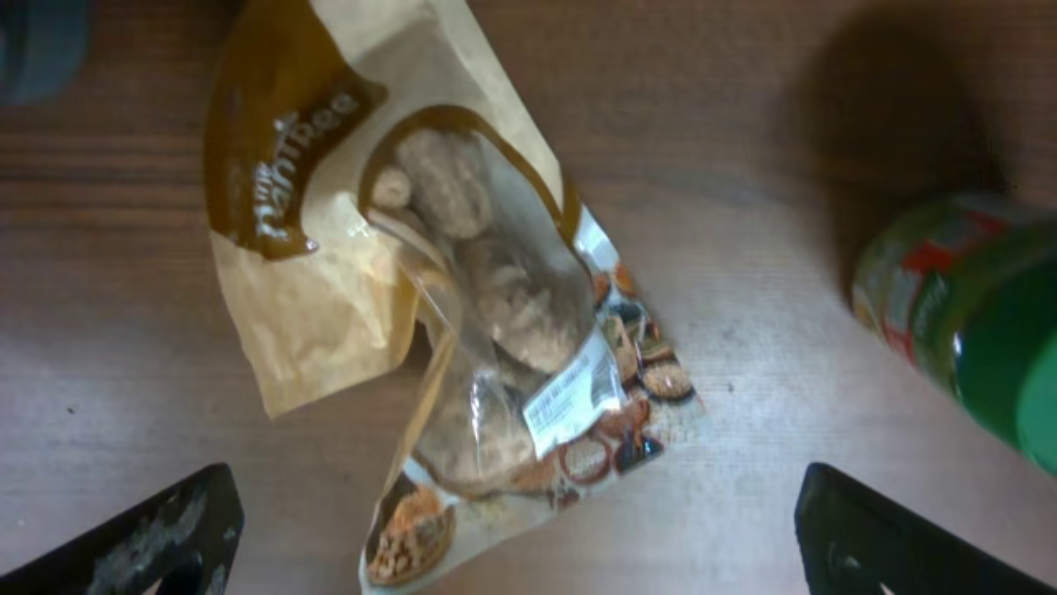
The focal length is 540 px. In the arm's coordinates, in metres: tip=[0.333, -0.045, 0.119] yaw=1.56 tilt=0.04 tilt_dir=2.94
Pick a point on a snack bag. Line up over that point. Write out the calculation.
Snack bag: at (398, 214)
Spot straight below the gripper: (523, 304)
Offset right in the picture ≈ -0.037 m
Offset up in the picture ≈ 0.031 m
Picture right, in the arm's axes = (cos(yaw), sin(yaw)) = (cos(1.56), sin(1.56)) = (0.011, 1.000)
Picture up, in the arm's axes = (-sin(yaw), cos(yaw)) = (-1.000, 0.011)
Move = offset right * picture right + offset up * picture up = -0.037 * (0.011, 1.000) + 0.031 * (-1.000, 0.011) = (-0.031, -0.037) m
Target = tip + move = (0.333, -0.045) + (-0.031, -0.037) = (0.302, -0.082) m
Length of the move = sqrt((-0.031)^2 + (-0.037)^2) = 0.048 m
Lined up to begin with (within 0.02 m)? 0.048 >= 0.02, so no
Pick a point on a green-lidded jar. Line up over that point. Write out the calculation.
Green-lidded jar: at (955, 275)
Spot straight below the gripper: (523, 304)
Offset right in the picture ≈ 0.133 m
Offset up in the picture ≈ 0.012 m
Picture right, in the arm's axes = (cos(yaw), sin(yaw)) = (cos(1.56), sin(1.56)) = (0.011, 1.000)
Picture up, in the arm's axes = (-sin(yaw), cos(yaw)) = (-1.000, 0.011)
Move = offset right * picture right + offset up * picture up = 0.133 * (0.011, 1.000) + 0.012 * (-1.000, 0.011) = (-0.011, 0.133) m
Target = tip + move = (0.333, -0.045) + (-0.011, 0.133) = (0.322, 0.088) m
Length of the move = sqrt((-0.011)^2 + 0.133^2) = 0.133 m
Lined up to begin with (within 0.02 m)? 0.133 >= 0.02, so no
